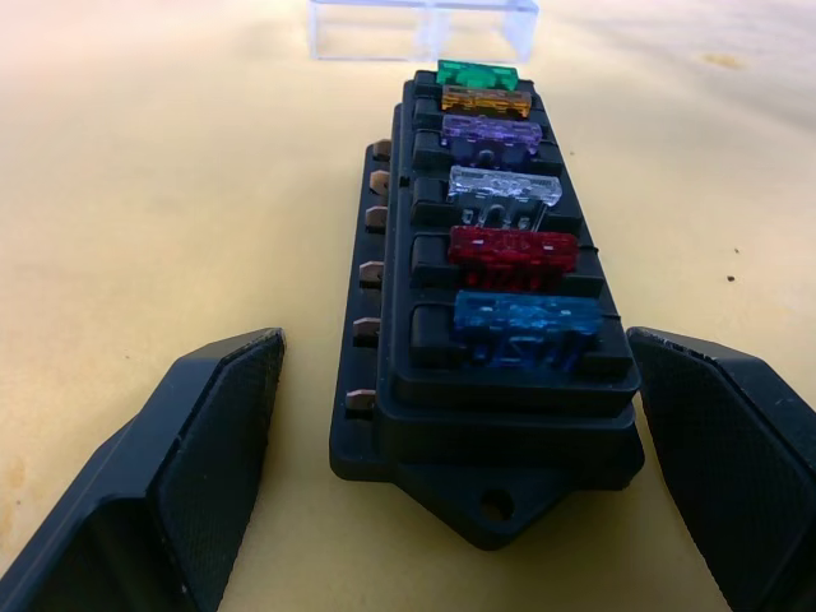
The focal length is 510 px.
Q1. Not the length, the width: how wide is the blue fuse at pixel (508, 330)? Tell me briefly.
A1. I'd put it at 1.1 centimetres.

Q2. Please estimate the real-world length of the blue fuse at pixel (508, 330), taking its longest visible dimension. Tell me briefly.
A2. Around 2.1 centimetres long.

